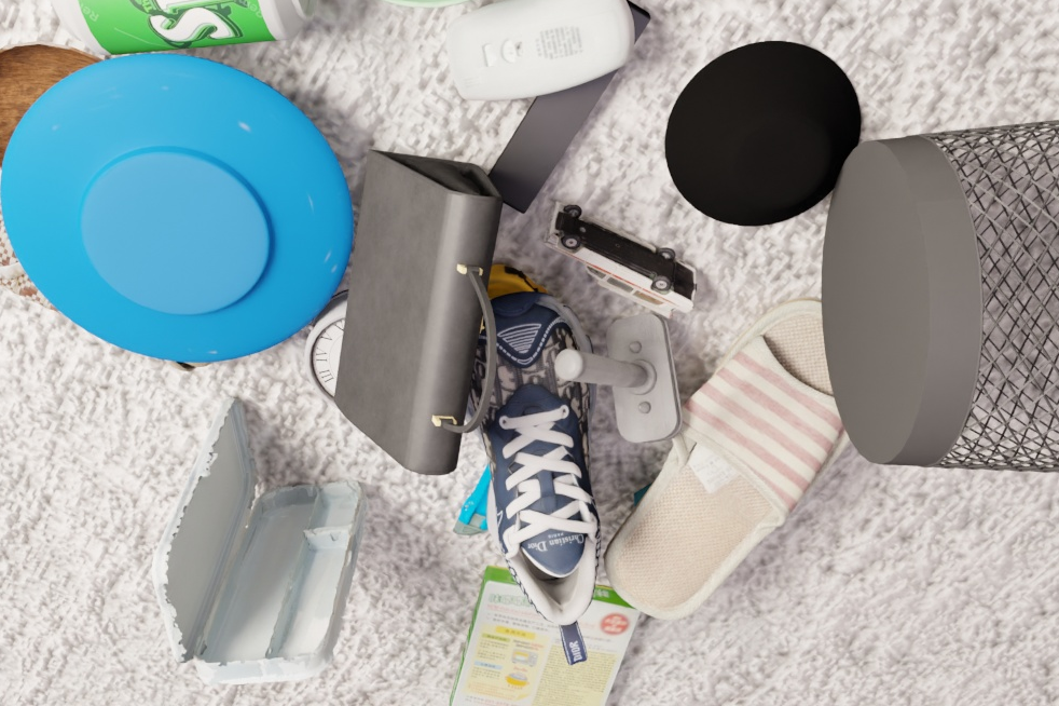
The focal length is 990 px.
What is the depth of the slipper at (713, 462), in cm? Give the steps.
Edge pixels: (821, 307), (607, 576)
Actual size across the view: about 24.3 cm
Apparent size = sqrt((821 - 607)^2 + (576 - 307)^2) = 344 px
Distance from the camera = focal length * actual size / apparent size = 990 * 24.3 / 344 = 69.9 cm
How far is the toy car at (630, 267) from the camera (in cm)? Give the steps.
Edge pixels: (550, 224), (693, 296)
Actual size across the view: about 10.9 cm
Apparent size = sqrt((693 - 550)^2 + (296 - 224)^2) = 160 px
Distance from the camera = focal length * actual size / apparent size = 990 * 10.9 / 160 = 67.4 cm
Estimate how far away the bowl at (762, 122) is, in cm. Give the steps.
Edge pixels: (665, 133), (860, 133)
Actual size across the view: about 12.2 cm
Apparent size = 860 - 665 = 195 px
Distance from the camera = focal length * actual size / apparent size = 990 * 12.2 / 195 = 61.9 cm
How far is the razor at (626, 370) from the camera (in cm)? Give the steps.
Edge pixels: (636, 315), (636, 443)
Actual size across the view: about 8.4 cm
Apparent size = 443 - 315 = 128 px
Distance from the camera = focal length * actual size / apparent size = 990 * 8.4 / 128 = 65.0 cm
